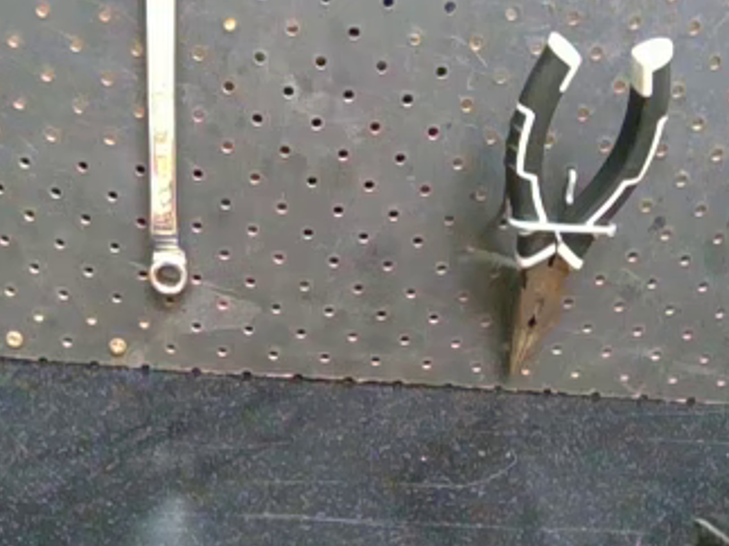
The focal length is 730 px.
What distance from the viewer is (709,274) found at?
14.41 inches

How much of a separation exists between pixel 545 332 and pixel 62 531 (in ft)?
0.791

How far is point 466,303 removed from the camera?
0.364 metres

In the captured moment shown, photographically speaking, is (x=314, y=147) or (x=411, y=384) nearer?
(x=314, y=147)

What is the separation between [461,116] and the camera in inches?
12.87

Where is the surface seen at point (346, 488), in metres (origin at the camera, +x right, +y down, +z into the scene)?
(-0.008, 0.092, 0.310)

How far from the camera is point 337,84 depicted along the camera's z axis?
318 mm

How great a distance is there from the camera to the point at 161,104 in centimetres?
31.1

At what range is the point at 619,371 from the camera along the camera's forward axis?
0.384 metres

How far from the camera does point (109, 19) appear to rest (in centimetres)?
30.1

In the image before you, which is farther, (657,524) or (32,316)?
(32,316)

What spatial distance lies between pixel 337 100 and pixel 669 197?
0.160 meters

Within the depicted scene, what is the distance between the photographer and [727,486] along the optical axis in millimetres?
340

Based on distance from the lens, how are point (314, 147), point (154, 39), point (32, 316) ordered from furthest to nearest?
point (32, 316) → point (314, 147) → point (154, 39)

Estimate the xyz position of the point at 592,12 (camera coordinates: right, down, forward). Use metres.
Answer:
(0.094, -0.108, 0.314)

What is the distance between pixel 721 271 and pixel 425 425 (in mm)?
161

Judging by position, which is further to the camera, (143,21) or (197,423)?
(197,423)

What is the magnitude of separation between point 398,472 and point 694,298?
17.1cm

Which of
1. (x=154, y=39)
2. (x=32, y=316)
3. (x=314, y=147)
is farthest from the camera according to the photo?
(x=32, y=316)

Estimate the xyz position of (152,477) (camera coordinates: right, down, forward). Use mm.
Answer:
(-91, 87, 303)

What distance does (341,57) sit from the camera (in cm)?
31.4

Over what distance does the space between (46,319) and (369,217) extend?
16.8 cm

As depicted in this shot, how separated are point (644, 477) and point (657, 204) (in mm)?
125
